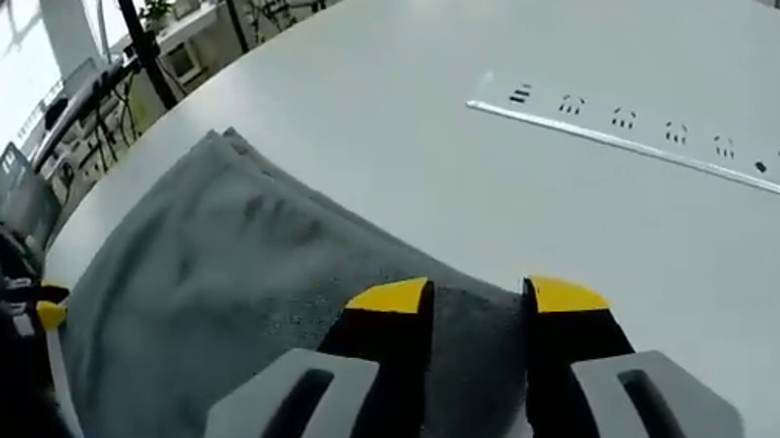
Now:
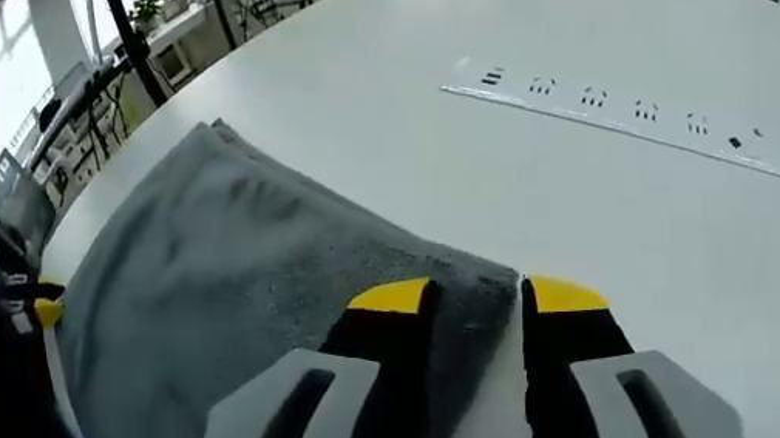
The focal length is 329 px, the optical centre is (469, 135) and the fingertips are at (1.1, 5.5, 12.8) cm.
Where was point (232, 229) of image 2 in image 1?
[247, 249]
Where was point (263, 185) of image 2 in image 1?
[281, 205]
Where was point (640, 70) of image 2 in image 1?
[656, 84]
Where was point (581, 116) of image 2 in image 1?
[601, 136]
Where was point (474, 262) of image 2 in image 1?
[490, 290]
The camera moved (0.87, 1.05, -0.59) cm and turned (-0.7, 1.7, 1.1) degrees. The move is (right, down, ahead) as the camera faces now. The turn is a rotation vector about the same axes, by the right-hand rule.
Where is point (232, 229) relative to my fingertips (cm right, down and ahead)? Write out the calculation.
In image 1: (247, 249)
Lens distortion: too large to triangulate
Depth ≈ 17.1 cm
Right of the camera ≈ -15.9 cm
Down from the camera ≈ 6.3 cm
Offset = (right, down, depth) - fingertips = (-15.9, 6.3, 17.1) - (1.1, 5.5, 12.8) = (-17.0, 0.8, 4.3) cm
Between the fingers? no
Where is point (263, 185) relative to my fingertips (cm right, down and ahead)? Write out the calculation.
In image 1: (281, 205)
Lens distortion: too large to triangulate
Depth ≈ 20.1 cm
Right of the camera ≈ -14.8 cm
Down from the camera ≈ 3.6 cm
Offset = (right, down, depth) - fingertips = (-14.8, 3.6, 20.1) - (1.1, 5.5, 12.8) = (-15.9, -1.9, 7.3) cm
Between the fingers? no
